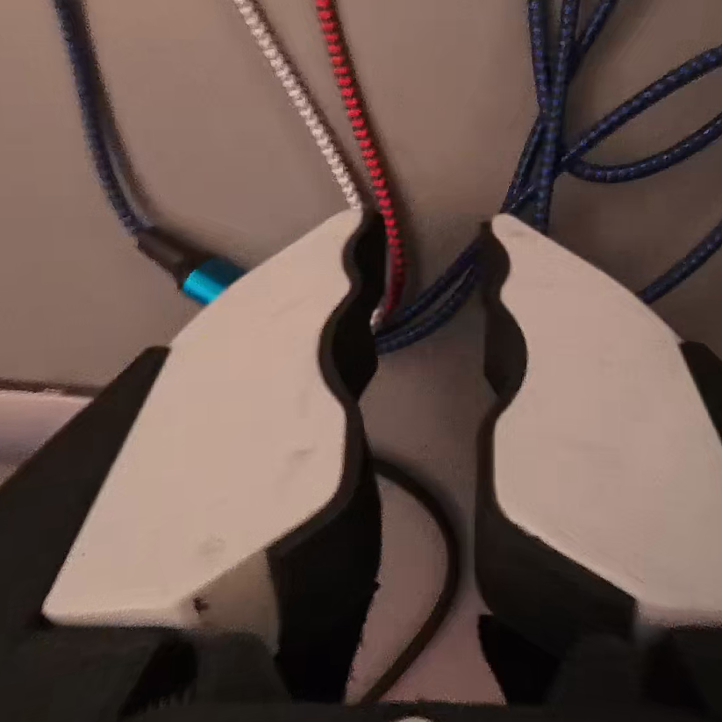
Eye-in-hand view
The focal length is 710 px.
the spot at (x=431, y=303) camera range (mm) = 166
the spot at (x=47, y=482) distance to camera (mm) = 82
the spot at (x=32, y=336) camera range (mm) = 193
the spot at (x=529, y=632) camera distance (mm) = 77
